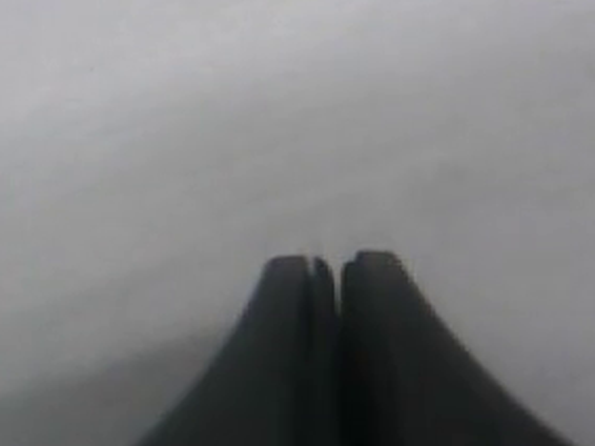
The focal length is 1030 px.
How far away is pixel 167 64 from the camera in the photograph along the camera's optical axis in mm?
198

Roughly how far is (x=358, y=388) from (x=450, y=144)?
0.110m

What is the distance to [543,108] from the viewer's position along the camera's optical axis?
201mm

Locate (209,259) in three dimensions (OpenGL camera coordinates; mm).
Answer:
(-17, -7, -203)

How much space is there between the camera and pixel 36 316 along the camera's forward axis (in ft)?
0.665

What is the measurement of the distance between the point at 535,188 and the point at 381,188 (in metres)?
0.030

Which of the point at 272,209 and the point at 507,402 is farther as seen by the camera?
the point at 272,209

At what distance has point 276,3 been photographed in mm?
197

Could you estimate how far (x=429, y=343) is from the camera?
0.310ft

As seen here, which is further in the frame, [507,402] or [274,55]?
[274,55]

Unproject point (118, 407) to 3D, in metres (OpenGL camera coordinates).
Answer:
(-0.034, -0.035, -0.205)

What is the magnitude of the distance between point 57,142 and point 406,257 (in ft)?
0.233

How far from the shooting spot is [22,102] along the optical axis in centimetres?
19.8

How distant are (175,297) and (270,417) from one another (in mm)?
122

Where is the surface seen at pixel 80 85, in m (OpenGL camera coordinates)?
(-0.041, 0.026, -0.198)

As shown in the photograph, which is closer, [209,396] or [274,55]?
[209,396]

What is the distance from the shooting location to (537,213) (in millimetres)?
204

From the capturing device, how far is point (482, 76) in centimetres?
20.0

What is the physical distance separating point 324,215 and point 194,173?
0.027 meters

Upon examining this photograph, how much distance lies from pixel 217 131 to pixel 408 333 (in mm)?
110

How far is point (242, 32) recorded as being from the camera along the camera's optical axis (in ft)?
0.649
